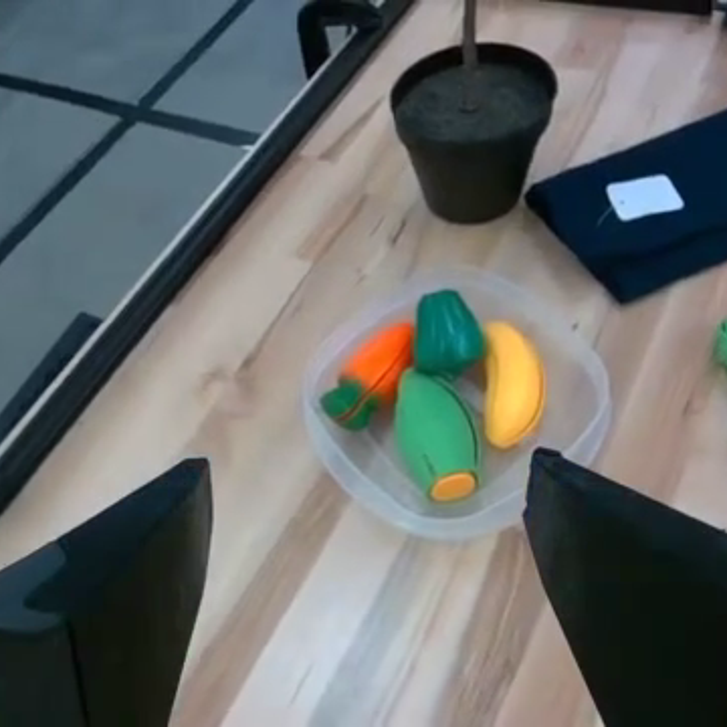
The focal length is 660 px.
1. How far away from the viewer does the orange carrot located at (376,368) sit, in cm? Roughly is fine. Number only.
44
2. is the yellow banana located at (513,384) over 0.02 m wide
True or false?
true
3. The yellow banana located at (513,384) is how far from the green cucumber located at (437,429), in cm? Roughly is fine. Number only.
6
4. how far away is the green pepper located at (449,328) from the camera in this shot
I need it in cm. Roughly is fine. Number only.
42
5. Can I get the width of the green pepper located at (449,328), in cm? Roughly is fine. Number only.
4
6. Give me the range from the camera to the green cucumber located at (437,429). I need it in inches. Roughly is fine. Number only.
16
